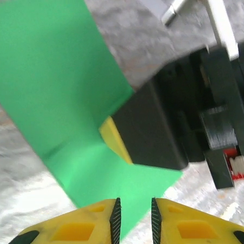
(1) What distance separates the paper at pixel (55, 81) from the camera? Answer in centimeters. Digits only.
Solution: 16.0
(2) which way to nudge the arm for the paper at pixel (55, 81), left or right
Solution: left
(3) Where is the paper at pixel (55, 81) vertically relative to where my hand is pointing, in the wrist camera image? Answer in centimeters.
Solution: 3.6 up
